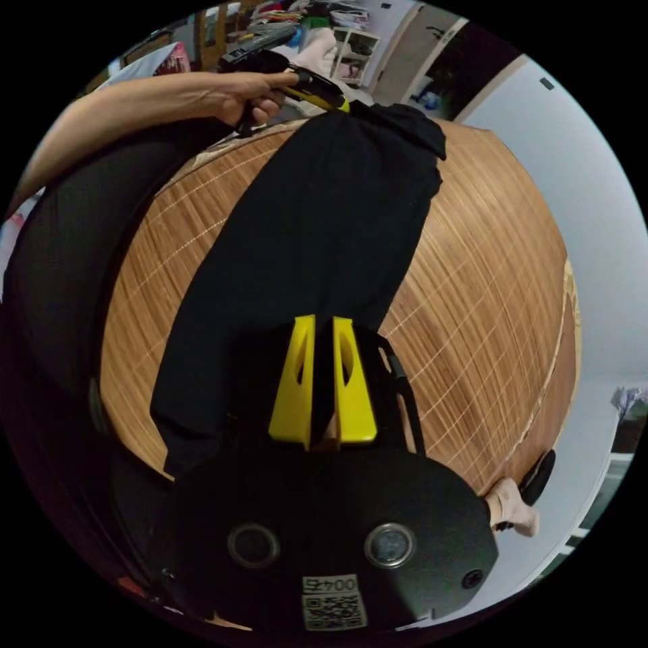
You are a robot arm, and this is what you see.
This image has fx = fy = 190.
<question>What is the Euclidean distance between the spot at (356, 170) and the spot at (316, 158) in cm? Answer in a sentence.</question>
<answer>From the spot at (356, 170) to the spot at (316, 158) it is 9.1 cm.</answer>
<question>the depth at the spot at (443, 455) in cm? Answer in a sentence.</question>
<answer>The camera sees the spot at (443, 455) at a depth of 36.4 cm.</answer>
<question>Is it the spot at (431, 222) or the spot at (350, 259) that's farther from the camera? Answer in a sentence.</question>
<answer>Between the spot at (431, 222) and the spot at (350, 259), the greater distance from the camera belongs to the spot at (431, 222).</answer>
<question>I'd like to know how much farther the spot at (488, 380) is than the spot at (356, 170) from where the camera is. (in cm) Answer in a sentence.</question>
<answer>Taking the spot at (356, 170) as the reference, the spot at (488, 380) is farther away by 6.9 cm.</answer>
